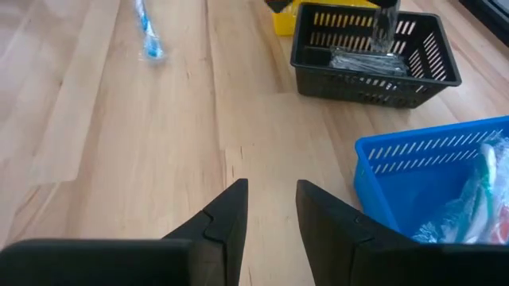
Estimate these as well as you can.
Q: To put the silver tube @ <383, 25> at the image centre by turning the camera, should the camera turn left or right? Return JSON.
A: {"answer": "right"}
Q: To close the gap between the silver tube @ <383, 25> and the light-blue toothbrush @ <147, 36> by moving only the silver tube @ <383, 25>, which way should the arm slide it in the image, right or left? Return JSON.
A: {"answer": "left"}
